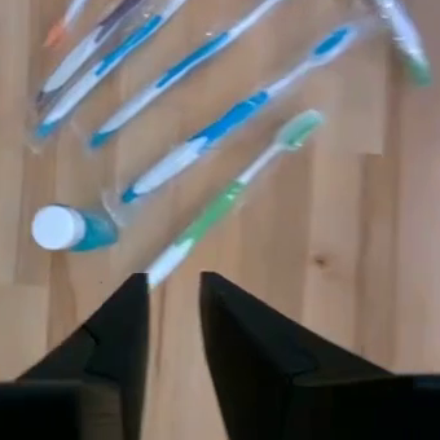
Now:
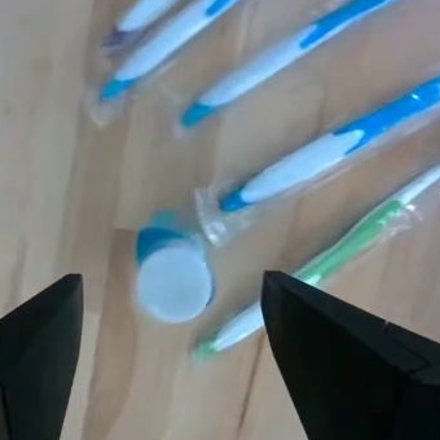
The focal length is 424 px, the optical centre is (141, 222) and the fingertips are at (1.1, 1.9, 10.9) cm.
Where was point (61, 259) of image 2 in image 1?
[20, 250]
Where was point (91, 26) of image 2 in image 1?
[26, 91]
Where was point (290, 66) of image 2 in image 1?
[154, 100]
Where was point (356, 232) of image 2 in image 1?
[214, 205]
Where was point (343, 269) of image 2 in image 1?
[209, 233]
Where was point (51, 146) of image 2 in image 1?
[6, 171]
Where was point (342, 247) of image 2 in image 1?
[206, 217]
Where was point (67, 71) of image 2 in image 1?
[13, 121]
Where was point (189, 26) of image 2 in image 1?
[87, 83]
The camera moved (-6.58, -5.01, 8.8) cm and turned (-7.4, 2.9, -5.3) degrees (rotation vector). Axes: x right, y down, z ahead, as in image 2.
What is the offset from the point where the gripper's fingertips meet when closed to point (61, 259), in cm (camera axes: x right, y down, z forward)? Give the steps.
Match in image 1: (20, 250)
Lens distortion: small
Corrected for the turn = (20, 250) rotated by (7.4, -2.9, 5.3) degrees = (-3, 183)
Parallax in y = 183 − 259 = -76 px
Pixels from centre = 183 − 222 = -39 px
Depth = (focal length × move down − pixels from centre × move ahead) / parallax = (424 × (-5.01) − (-39) × 8.8) / (-76) = (-2124.24 − (-343.2)) / (-76) = -1781.04 / (-76) = 23.4 cm
Right of the camera = (x − centre x) × depth / focal length = (61 − 141) × 23.4 / 424 = -4.4 cm
Down from the camera = (y − centre y) × depth / focal length = (259 − 222) × 23.4 / 424 = 2.0 cm
Offset = (right, down, depth) − fingertips = (-4.4, 2.0, 23.4) − (1.1, 1.9, 10.9) = (-5.5, 0.1, 12.5) cm
Between the fingers? no
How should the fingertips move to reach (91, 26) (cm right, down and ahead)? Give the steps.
Match in image 1: (26, 91)
Lens distortion: small
Corrected for the turn = (26, 91) rotated by (7.4, -2.9, 5.3) degrees = (12, 14)
Parallax in x = 12 − 91 = -79 px
Pixels from centre = 12 − 141 = -129 px
Depth = (focal length × move right − pixels from centre × move ahead) / parallax = (424 × (-6.58) − (-129) × 8.8) / (-79) = (-2789.92 − (-1135.2)) / (-79) = -1654.72 / (-79) = 20.9 cm
Right of the camera = (x − centre x) × depth / focal length = (91 − 141) × 20.9 / 424 = -2.5 cm
Down from the camera = (y − centre y) × depth / focal length = (26 − 222) × 20.9 / 424 = -9.7 cm
Offset = (right, down, depth) − fingertips = (-2.5, -9.7, 20.9) − (1.1, 1.9, 10.9) = (-3.6, -11.6, 10.0) cm
Between the fingers? no
